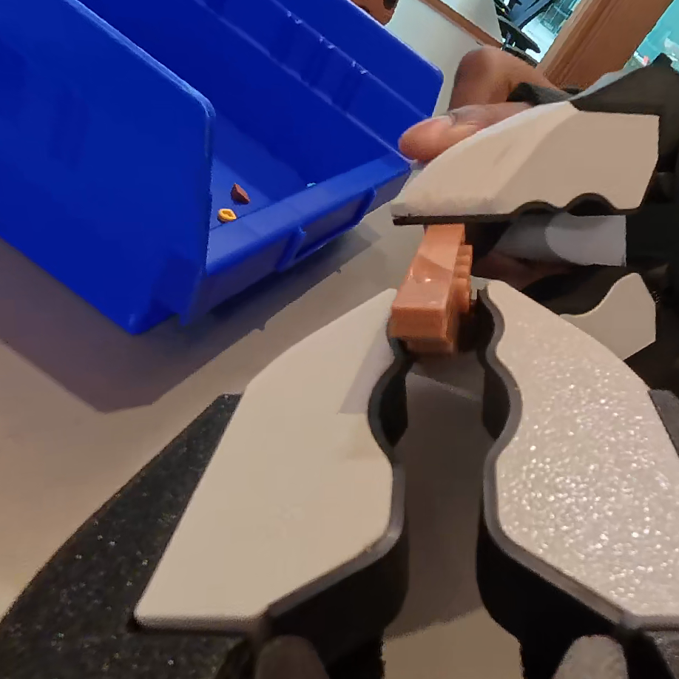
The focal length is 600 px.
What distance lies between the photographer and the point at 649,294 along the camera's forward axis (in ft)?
0.568

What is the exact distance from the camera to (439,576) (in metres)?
0.218

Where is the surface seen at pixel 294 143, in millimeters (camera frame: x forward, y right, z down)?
(378, -23, -121)

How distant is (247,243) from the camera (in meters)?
0.222

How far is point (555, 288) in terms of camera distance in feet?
0.565

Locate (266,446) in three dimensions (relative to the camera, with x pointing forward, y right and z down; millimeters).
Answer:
(88, -9, 15)

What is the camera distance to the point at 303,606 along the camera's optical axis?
0.067m

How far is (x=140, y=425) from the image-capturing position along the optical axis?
0.213 meters

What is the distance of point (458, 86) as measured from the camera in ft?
0.703

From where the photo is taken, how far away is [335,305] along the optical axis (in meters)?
0.309

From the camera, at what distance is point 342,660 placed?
18.2 cm
